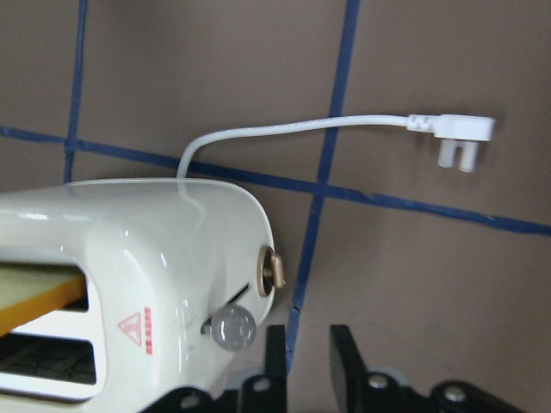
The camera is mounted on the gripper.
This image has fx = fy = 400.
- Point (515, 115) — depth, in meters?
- 0.286 meters
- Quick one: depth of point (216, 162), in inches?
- 13.6 inches
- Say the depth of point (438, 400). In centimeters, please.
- 10.4 centimeters
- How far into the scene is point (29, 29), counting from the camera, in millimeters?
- 375 millimeters
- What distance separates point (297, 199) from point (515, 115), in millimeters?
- 173 millimeters
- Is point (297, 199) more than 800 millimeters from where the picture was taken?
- no
